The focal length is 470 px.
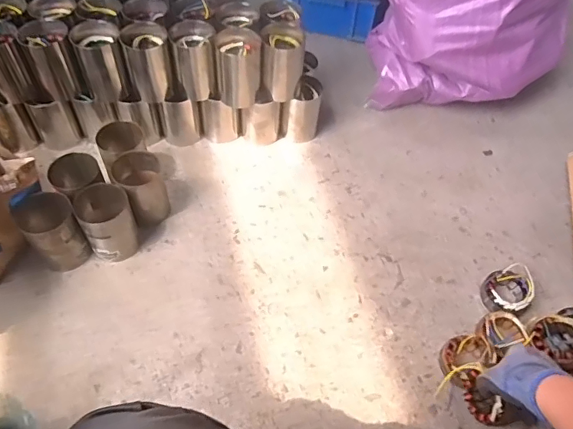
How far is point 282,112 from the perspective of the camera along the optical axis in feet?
3.582

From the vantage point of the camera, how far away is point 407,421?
30.18 inches

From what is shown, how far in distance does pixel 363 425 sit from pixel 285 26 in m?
0.760

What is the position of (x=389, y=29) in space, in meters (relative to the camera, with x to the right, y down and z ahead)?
(0.253, -0.456, 1.160)

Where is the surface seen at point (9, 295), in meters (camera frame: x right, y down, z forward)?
(-0.503, 0.147, 0.855)

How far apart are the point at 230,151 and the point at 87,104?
32.1 centimetres

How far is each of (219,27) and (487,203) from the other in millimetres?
686

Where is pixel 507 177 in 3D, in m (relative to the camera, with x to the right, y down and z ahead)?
(0.513, -0.086, 1.096)

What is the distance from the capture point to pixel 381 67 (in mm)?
1161

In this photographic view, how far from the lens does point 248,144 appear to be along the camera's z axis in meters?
1.116

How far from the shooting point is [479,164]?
1118mm

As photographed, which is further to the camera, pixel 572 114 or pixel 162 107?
pixel 572 114

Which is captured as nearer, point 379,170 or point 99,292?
point 99,292

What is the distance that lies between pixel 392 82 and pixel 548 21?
1.239 feet

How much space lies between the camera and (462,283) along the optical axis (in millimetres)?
924

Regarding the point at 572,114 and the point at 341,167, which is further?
the point at 572,114

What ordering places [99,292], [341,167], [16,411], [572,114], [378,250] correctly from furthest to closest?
[572,114]
[341,167]
[378,250]
[99,292]
[16,411]

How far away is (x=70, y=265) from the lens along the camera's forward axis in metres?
0.865

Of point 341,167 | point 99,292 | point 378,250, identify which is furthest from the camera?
point 341,167

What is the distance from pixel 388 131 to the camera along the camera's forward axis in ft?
3.858

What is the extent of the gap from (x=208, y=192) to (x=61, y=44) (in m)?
0.402

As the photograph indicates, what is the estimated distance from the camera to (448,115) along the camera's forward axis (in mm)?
1219

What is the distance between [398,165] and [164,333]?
635 millimetres
